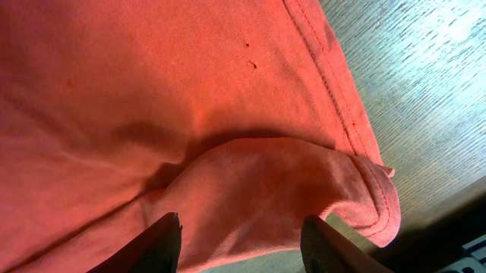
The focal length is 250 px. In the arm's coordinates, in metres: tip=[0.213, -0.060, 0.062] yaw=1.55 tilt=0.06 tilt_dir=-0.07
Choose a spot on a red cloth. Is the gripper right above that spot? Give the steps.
Red cloth: at (187, 95)
Going straight down, the gripper lands at: (241, 158)
Gap right in the picture ~ -0.033 m
Gap up in the picture ~ 0.027 m
Picture right, in the arm's axes = (cos(yaw), sin(yaw)) = (cos(1.55), sin(1.55)) = (0.021, 1.000)
Picture up, in the arm's axes = (-sin(yaw), cos(yaw)) = (-1.000, 0.021)
Move = gap right * picture right + gap up * picture up = -0.033 * (0.021, 1.000) + 0.027 * (-1.000, 0.021) = (-0.028, -0.032) m
Goal = tip + move = (0.213, -0.060) + (-0.028, -0.032) = (0.185, -0.092) m
Distance to move = sqrt((-0.028)**2 + (-0.032)**2) = 0.043 m
Lined up (within 0.02 m)? 0.043 >= 0.02, so no
